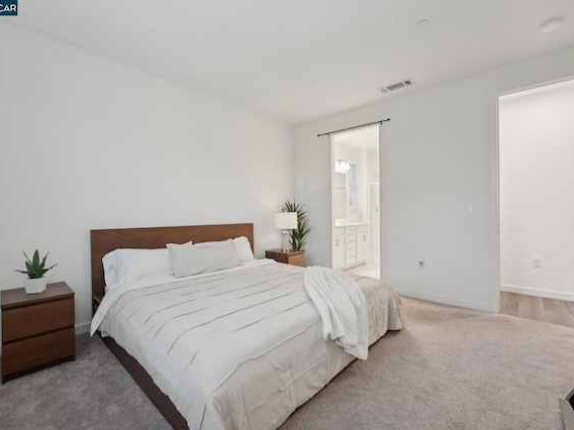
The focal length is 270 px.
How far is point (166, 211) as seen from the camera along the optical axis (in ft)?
11.1

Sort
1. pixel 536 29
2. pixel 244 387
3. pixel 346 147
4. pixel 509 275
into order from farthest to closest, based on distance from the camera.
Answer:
1. pixel 346 147
2. pixel 509 275
3. pixel 536 29
4. pixel 244 387

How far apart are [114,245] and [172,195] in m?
0.91

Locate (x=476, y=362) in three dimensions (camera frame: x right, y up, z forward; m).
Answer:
(1.53, -1.20, 2.24)

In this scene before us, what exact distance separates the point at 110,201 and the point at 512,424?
377cm

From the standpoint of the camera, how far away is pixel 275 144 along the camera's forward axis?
4.94 m

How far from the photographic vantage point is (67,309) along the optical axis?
213cm

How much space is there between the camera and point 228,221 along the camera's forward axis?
4.13 metres

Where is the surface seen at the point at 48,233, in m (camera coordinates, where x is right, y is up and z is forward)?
(-2.31, -0.18, 2.51)

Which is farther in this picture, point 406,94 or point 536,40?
point 406,94

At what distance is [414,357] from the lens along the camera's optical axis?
230 centimetres

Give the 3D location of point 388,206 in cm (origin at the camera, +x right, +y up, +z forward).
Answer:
(155, 13, 420)

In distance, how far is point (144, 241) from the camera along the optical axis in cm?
311

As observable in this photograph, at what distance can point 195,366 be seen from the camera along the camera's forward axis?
1310 mm

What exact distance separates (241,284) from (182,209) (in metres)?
1.60

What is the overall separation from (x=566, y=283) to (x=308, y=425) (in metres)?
4.35

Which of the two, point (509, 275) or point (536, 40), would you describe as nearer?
point (536, 40)

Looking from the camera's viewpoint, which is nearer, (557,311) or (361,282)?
(361,282)

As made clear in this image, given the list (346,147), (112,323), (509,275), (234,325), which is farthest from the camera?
(346,147)

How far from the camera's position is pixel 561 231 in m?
3.88

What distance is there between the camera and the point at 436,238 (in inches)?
149

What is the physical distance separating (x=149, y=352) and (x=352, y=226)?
192 inches

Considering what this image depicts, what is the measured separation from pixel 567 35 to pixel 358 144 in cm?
404
